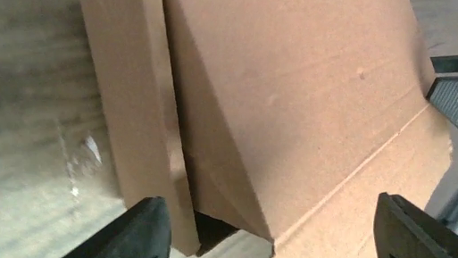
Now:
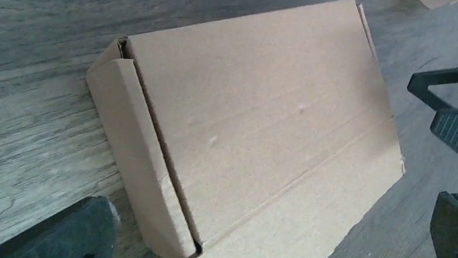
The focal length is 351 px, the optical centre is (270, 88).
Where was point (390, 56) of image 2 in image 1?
hidden
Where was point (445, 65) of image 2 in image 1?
[448, 52]
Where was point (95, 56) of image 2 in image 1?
out of view
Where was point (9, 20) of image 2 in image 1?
out of view
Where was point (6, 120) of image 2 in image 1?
out of view
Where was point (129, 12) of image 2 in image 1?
out of view
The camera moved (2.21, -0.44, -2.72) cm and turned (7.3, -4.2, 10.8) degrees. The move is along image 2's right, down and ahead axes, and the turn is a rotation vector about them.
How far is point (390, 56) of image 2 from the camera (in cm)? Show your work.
Match in image 1: hidden, so can't triangulate
Depth ≈ 38.2 cm
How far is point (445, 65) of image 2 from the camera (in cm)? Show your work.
Match in image 1: (448, 52)
Lens distortion: small
Without the rotation = (448, 52) rotated by (-7.3, 4.2, -10.8) degrees = (473, 60)
Shift in x = 473 - 445 = 28 px
Pixels from centre = 473 - 270 = 203 px
Depth = (focal length × move right - pixels from centre × move ahead) / shift = (351 × 2.21 - 203 × (-2.72)) / 28 = (775.71 - (-552.16)) / 28 = 1327.87 / 28 = 47.4 cm
